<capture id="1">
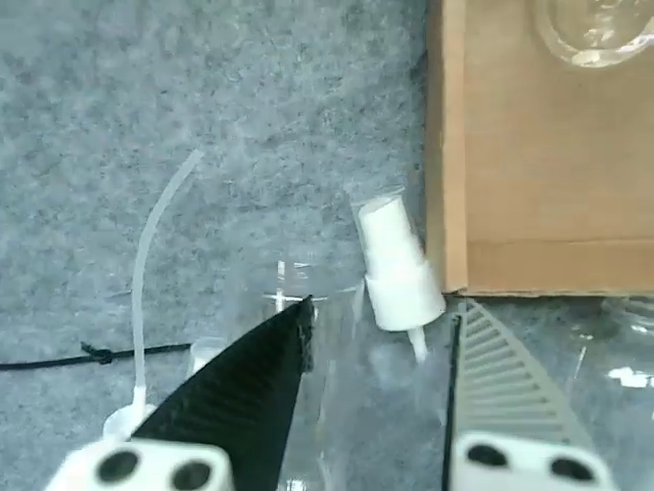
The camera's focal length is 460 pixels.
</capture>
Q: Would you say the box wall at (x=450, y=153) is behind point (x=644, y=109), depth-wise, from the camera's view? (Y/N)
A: N
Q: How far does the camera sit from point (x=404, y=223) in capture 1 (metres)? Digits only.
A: 0.138
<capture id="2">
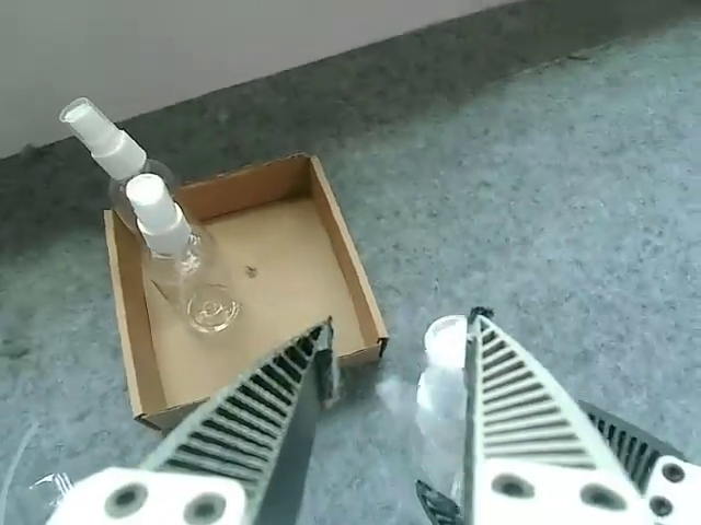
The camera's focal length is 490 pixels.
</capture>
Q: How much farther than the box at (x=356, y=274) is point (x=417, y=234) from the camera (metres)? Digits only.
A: 0.060
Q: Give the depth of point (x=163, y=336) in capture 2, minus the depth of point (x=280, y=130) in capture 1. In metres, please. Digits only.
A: 0.194
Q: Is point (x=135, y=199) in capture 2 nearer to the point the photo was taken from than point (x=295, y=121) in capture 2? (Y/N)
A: Y
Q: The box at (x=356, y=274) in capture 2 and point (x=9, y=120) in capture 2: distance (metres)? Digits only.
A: 0.309
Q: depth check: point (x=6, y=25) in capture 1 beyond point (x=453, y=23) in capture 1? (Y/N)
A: Y
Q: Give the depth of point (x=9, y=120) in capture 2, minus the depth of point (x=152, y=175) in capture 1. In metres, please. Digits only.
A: 0.236
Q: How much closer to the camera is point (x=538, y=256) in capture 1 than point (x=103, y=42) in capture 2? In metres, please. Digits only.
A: 0.237
